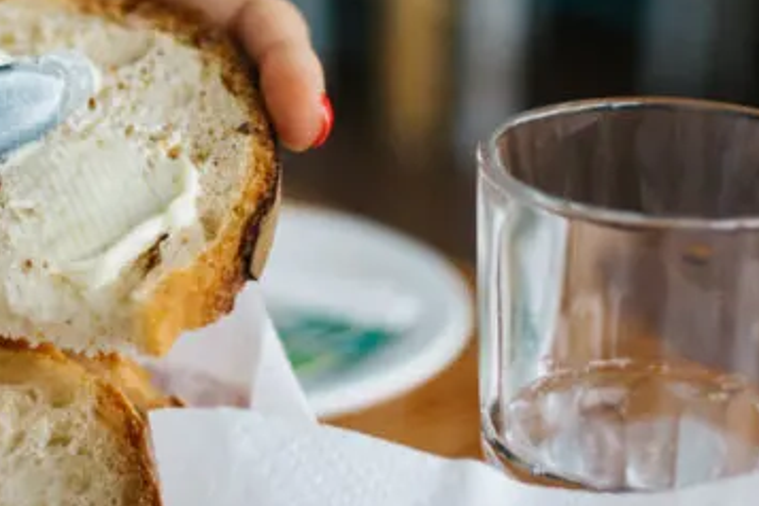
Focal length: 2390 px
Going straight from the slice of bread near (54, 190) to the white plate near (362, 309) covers 15 centimetres.
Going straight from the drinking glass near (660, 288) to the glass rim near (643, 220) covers 2 centimetres.
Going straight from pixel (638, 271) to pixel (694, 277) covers 1 centimetre.
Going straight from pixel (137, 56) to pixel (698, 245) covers 15 centimetres.
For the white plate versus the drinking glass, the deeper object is the white plate.
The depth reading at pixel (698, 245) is 42 centimetres.
